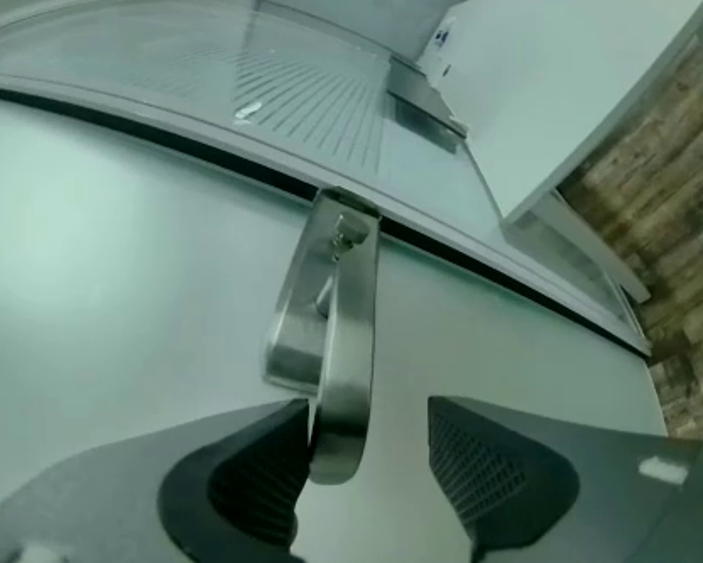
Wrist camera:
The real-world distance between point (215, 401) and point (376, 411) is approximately 10 cm.
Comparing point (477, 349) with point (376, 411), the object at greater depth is point (477, 349).
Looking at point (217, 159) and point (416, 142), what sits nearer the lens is point (217, 159).
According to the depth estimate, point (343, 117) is 41 cm from the camera.
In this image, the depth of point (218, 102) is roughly 29 cm.
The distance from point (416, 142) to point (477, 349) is 45 cm.
